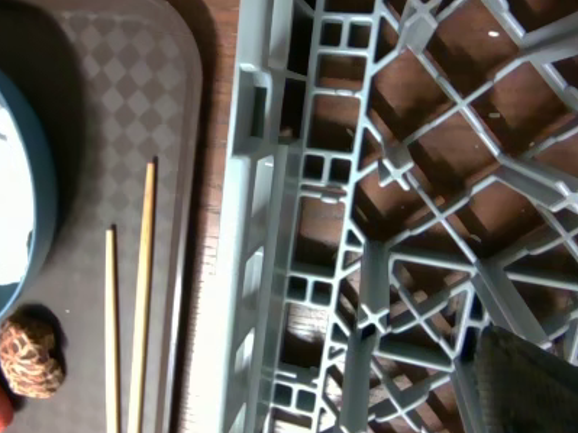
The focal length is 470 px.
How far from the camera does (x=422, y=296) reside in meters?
0.264

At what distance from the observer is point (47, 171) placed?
26.1 centimetres

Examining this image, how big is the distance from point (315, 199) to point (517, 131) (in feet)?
0.341

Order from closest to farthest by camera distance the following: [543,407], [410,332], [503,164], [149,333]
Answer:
[543,407] < [503,164] < [410,332] < [149,333]

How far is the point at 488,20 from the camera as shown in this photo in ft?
0.753

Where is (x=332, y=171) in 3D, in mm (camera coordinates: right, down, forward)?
(22, -24, 251)

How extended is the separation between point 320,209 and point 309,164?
0.087 ft

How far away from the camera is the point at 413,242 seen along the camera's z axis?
10.06 inches

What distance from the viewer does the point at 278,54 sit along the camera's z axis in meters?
0.179

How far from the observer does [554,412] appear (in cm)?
7.3

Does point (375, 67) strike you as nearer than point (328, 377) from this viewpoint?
Yes

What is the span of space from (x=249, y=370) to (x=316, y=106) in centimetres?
13.7

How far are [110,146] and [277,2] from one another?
0.160 m

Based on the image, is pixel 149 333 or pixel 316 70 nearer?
pixel 316 70

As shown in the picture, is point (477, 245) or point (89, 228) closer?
point (477, 245)

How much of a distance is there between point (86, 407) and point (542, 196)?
1.030 feet

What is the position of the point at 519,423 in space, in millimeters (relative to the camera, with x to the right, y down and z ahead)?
(37, 33, 82)

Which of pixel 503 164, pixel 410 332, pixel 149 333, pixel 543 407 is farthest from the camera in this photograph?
pixel 149 333

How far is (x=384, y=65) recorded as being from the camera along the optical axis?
9.09 inches

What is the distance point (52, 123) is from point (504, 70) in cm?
25.5

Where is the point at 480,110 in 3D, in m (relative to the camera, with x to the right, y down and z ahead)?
(0.093, -0.052, 0.240)

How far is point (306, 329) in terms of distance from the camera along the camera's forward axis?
11.14 inches

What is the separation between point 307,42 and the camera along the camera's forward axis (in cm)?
23.6
